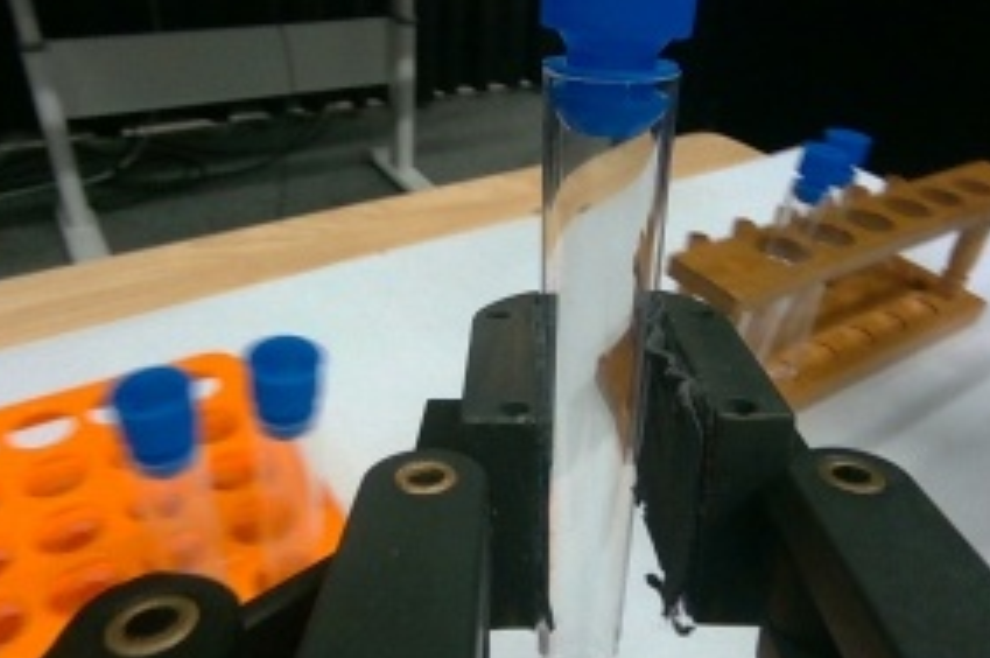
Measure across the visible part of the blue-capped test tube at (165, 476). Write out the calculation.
True span ≈ 1.4 cm
Edge pixels: (136, 483), (205, 469)
Span in pixels = sqrt((205 - 136)^2 + (483 - 469)^2) = 70 px
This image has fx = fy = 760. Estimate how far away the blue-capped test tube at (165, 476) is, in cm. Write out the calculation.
Depth = focal length * true span / span in pixels = 760 * 1.4 / 70 = 15.2 cm
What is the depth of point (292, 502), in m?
0.180
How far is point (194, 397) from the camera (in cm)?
15.2
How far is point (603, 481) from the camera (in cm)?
8.7
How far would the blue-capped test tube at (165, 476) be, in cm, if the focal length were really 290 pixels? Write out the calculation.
Depth = focal length * true span / span in pixels = 290 * 1.4 / 70 = 5.8 cm
